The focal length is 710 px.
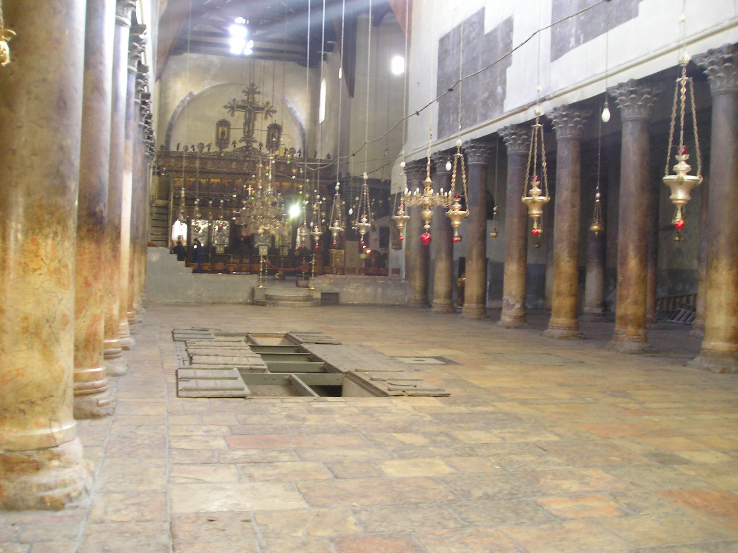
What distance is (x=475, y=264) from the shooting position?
1672 centimetres

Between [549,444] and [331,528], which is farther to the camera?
[549,444]

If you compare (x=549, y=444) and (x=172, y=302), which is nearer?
(x=549, y=444)

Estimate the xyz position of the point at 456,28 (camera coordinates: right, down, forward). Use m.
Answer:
(2.13, -6.03, 17.17)

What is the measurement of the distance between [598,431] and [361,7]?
2188 cm

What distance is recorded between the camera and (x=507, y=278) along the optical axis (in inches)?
594

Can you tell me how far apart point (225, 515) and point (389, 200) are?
20914mm

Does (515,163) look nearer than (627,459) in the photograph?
No

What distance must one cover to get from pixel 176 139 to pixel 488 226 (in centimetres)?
1661

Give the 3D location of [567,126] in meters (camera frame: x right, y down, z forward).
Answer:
(3.65, -2.75, 12.98)

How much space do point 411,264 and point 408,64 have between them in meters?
5.84

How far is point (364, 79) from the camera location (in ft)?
81.5

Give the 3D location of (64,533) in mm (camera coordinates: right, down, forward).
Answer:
(-1302, 1100, 3026)

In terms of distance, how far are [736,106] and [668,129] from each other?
23.4 feet

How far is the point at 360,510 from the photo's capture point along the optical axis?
3467 millimetres

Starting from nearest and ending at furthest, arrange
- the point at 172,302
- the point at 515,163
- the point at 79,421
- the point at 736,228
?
the point at 79,421, the point at 736,228, the point at 515,163, the point at 172,302

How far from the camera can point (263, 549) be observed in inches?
117

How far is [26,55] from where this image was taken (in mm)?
3414

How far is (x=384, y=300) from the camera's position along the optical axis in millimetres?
20687

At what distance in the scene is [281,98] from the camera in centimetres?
3356

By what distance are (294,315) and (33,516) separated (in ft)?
41.8

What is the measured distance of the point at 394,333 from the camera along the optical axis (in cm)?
1269

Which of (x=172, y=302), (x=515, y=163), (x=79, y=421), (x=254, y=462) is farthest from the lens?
(x=172, y=302)
